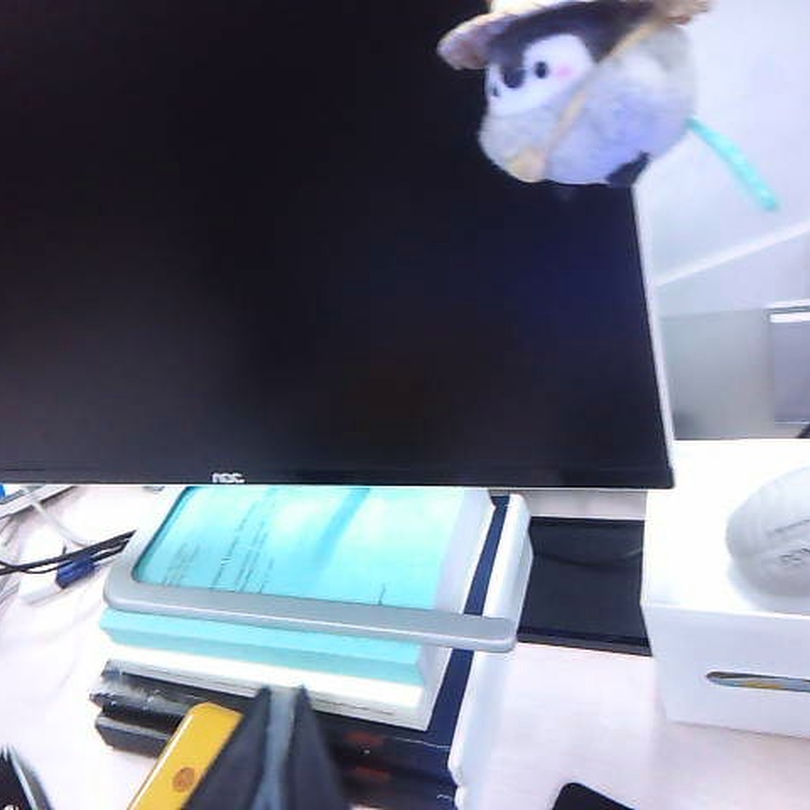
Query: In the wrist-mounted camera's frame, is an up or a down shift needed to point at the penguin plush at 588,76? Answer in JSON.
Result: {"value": "up"}
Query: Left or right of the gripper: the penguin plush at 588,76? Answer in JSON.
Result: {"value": "right"}
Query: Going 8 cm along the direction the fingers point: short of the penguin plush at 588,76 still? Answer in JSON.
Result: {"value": true}
